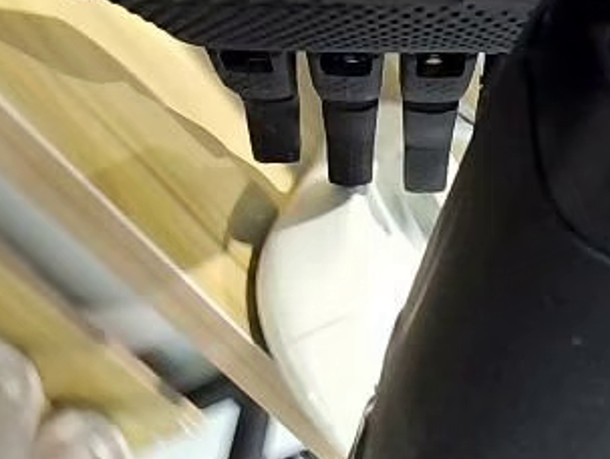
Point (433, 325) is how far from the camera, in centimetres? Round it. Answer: Approximately 7 centimetres.
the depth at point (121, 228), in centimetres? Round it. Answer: Point (121, 228) sits about 17 centimetres away.
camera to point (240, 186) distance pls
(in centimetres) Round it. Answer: I'd say 20 centimetres.
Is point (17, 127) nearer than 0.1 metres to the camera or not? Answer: Nope.
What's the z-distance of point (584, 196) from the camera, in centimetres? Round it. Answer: About 5 centimetres.
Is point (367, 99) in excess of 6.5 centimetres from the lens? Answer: Yep.
